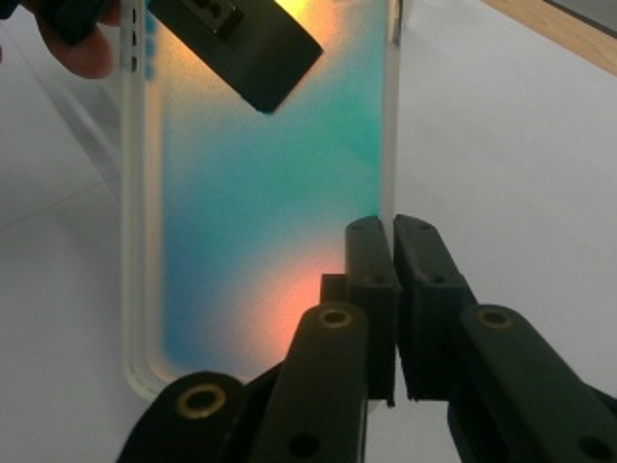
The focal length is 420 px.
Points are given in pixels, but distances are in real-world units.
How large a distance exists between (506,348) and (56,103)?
1.192ft

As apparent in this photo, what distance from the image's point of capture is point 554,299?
230 mm

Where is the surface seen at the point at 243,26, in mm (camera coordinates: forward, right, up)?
(105, -16, 51)

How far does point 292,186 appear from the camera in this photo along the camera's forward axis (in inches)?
4.45

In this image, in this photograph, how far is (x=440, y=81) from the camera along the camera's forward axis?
13.41 inches

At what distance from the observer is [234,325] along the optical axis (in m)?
0.125

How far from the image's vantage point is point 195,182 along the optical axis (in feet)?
0.400

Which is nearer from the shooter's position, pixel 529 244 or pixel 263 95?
pixel 263 95

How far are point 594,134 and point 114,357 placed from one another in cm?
36.0

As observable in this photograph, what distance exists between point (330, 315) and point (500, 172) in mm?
256

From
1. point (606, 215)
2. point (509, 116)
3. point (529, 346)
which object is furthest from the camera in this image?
point (509, 116)

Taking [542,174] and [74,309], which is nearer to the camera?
[74,309]

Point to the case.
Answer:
[259,193]

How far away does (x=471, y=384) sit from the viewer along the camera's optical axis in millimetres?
65

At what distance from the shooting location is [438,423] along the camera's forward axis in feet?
0.647

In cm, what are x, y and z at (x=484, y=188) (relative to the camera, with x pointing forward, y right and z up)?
(27.8, 12.1, 3.0)

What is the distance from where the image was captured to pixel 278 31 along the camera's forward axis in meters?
0.103

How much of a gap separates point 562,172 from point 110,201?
307 millimetres
